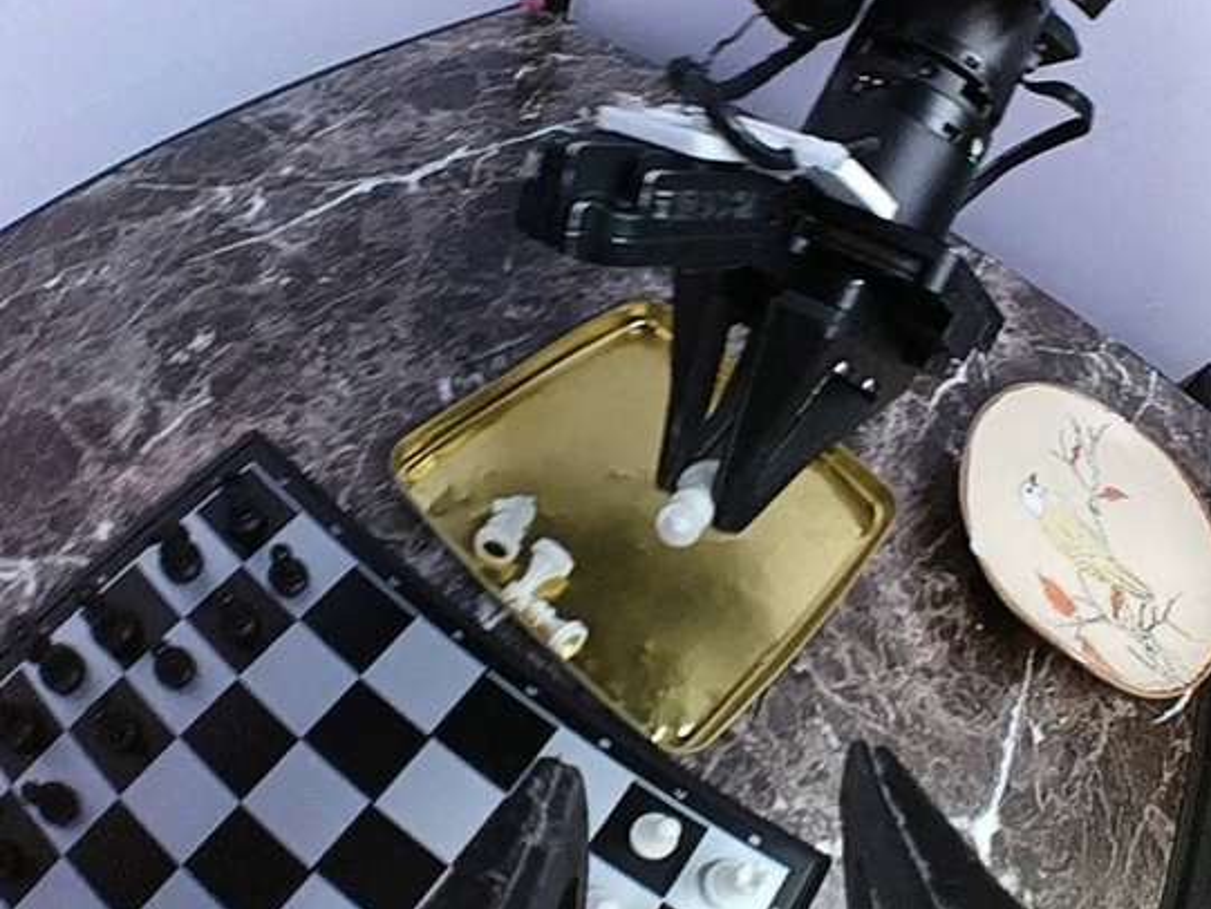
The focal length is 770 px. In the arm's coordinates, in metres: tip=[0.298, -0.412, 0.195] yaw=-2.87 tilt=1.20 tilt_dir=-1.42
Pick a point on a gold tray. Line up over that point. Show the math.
Gold tray: at (699, 623)
Spot straight below the gripper: (558, 896)
Error right in the picture ≈ 0.049 m
Error up in the picture ≈ 0.113 m
Picture right, in the arm's axes = (cos(yaw), sin(yaw)) = (cos(-2.87), sin(-2.87)) = (-0.963, -0.268)
Picture up, in the arm's axes = (-sin(yaw), cos(yaw)) = (0.268, -0.963)
Move = error right × picture right + error up × picture up = 0.049 × (-0.963, -0.268) + 0.113 × (0.268, -0.963) = (-0.017, -0.122) m
New position = tip + move = (0.298, -0.412) + (-0.017, -0.122) = (0.281, -0.534) m
Length of the move = √((-0.017)² + (-0.122)²) = 0.123 m
Lined up before moving (within 0.02 m)? 0.123 ≥ 0.02, so no
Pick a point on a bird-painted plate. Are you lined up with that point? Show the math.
Bird-painted plate: at (1097, 542)
Spot straight below the gripper: (558, 896)
Error right in the picture ≈ 0.279 m
Error up in the picture ≈ 0.173 m
Picture right, in the arm's axes = (cos(yaw), sin(yaw)) = (cos(-2.87), sin(-2.87)) = (-0.963, -0.268)
Picture up, in the arm's axes = (-sin(yaw), cos(yaw)) = (0.268, -0.963)
Move = error right × picture right + error up × picture up = 0.279 × (-0.963, -0.268) + 0.173 × (0.268, -0.963) = (-0.222, -0.241) m
New position = tip + move = (0.298, -0.412) + (-0.222, -0.241) = (0.076, -0.653) m
Length of the move = √((-0.222)² + (-0.241)²) = 0.328 m
Lined up (within 0.02 m)? 0.328 ≥ 0.02, so no
